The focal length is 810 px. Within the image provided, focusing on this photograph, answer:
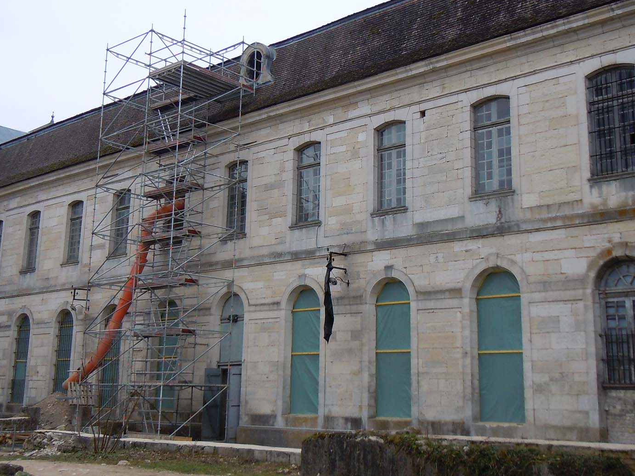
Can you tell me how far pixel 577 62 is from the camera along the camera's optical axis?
47.8ft

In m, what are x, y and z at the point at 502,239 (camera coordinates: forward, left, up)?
(15.02, -3.43, -0.03)

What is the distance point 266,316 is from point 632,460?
9.91 meters

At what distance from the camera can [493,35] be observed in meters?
15.5

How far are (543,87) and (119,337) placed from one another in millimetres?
13246

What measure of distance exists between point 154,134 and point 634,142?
44.8 feet

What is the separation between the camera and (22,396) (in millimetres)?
25506

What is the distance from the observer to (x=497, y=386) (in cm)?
1484

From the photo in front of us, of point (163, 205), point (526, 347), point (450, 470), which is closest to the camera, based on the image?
point (450, 470)

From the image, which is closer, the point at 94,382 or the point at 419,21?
the point at 419,21

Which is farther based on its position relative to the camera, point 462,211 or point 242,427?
point 242,427

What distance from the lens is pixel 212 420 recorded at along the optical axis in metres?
19.4

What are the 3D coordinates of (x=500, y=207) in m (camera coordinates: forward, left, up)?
(15.17, -3.42, 0.57)

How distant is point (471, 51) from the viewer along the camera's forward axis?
52.0 feet

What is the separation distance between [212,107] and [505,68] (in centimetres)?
875

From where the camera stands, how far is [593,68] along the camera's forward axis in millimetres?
14384

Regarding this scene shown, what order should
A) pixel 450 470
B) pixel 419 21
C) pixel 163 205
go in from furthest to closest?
pixel 163 205
pixel 419 21
pixel 450 470

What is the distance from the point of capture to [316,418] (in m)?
17.4

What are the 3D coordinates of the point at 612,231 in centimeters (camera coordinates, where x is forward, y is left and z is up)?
(1362, -496, 11)

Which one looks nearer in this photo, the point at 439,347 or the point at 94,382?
the point at 439,347

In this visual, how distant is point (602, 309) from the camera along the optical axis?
13.8 metres

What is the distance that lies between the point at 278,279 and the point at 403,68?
558 cm

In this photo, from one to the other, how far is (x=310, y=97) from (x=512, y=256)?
6.42 m
